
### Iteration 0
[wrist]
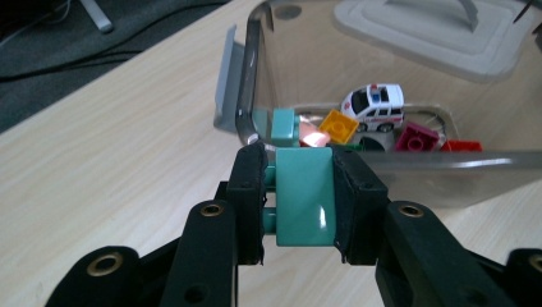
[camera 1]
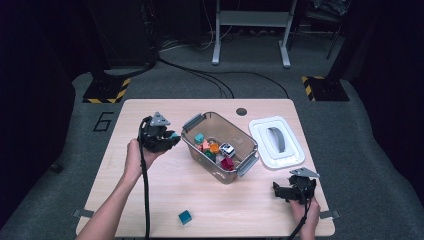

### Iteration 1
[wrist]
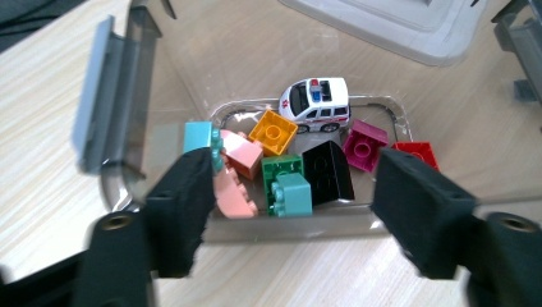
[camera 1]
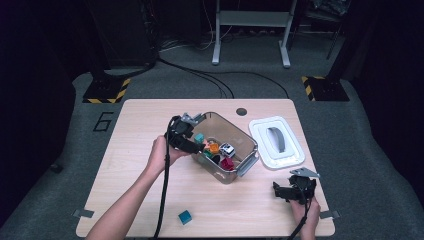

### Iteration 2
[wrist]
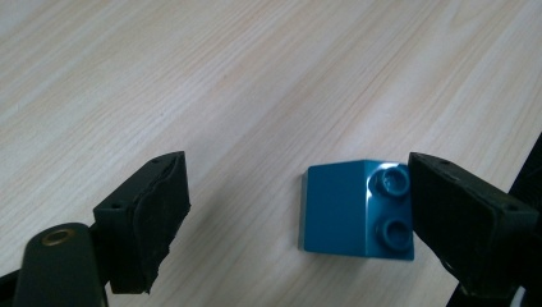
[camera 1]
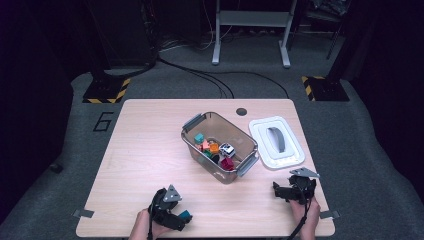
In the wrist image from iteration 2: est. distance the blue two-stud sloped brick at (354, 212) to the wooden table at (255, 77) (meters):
0.08
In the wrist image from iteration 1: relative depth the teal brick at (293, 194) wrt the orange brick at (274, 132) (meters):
-0.05
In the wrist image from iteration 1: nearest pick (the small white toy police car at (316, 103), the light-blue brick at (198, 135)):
light-blue brick
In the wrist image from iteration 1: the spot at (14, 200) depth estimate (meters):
0.25
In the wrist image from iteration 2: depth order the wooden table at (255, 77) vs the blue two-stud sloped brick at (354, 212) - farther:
wooden table
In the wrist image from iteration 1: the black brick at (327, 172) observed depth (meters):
0.22
